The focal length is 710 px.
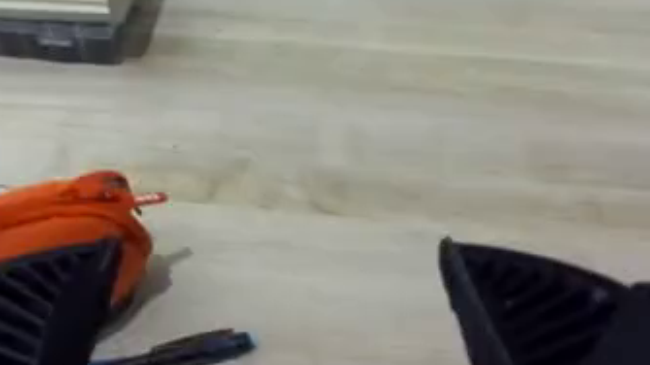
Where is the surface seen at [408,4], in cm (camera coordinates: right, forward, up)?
(7.3, 64.1, 15.8)

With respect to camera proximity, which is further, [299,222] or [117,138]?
[117,138]

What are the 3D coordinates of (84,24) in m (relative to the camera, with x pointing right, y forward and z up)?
(-0.187, 0.540, 0.123)

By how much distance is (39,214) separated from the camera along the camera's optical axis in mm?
348

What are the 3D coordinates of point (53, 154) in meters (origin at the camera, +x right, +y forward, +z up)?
(-0.194, 0.493, 0.020)

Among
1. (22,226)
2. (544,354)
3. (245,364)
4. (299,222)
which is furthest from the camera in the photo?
(299,222)

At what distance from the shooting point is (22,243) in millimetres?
341

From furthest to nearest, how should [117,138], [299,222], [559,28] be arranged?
[559,28] > [117,138] > [299,222]

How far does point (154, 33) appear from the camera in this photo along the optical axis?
596 mm

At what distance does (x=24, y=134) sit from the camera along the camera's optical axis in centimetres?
50.6

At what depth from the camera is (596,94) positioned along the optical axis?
56.7cm

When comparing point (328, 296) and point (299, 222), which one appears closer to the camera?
point (328, 296)

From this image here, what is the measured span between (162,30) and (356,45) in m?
0.165

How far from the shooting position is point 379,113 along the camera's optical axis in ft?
1.769

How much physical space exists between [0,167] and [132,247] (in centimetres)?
16.3

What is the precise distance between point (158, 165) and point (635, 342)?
0.401m

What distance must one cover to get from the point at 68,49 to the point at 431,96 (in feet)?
0.944

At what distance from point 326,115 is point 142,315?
20.9 centimetres

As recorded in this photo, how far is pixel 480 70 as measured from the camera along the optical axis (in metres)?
0.579

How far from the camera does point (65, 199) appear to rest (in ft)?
1.161

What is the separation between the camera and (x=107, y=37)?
1.782ft

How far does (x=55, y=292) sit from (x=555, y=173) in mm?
417

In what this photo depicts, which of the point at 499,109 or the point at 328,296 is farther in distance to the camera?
the point at 499,109
